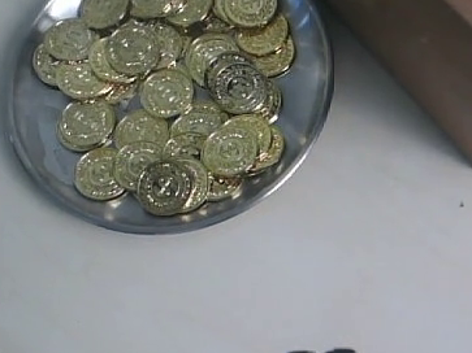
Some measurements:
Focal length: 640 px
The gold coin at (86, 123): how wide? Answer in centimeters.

roughly 3.4 cm

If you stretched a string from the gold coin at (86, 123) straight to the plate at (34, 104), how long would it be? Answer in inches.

roughly 1.4 in

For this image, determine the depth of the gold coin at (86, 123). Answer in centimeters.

roughly 39.3 cm

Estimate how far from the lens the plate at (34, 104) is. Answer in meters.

roughly 0.398 m

